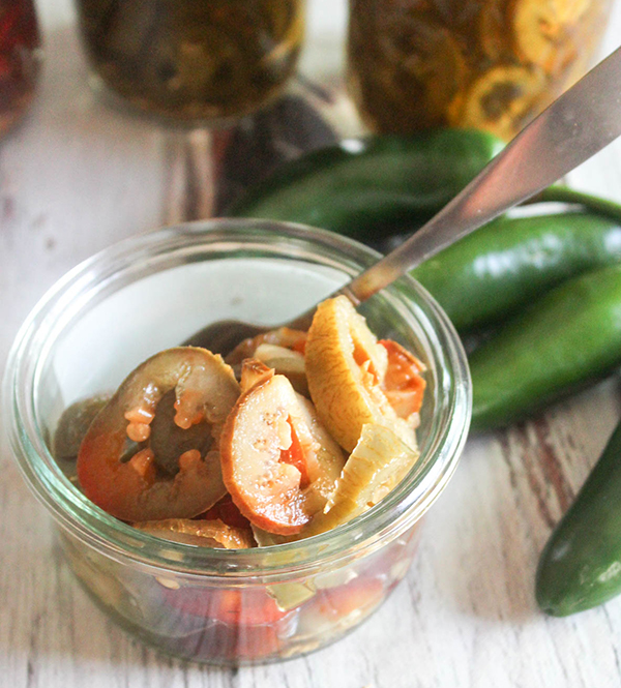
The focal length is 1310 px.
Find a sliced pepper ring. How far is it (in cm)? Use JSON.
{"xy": [134, 425], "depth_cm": 21.1}
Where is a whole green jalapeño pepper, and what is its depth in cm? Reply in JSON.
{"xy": [373, 182], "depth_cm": 27.8}
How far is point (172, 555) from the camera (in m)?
0.20
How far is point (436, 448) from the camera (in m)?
0.21
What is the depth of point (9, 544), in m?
0.23
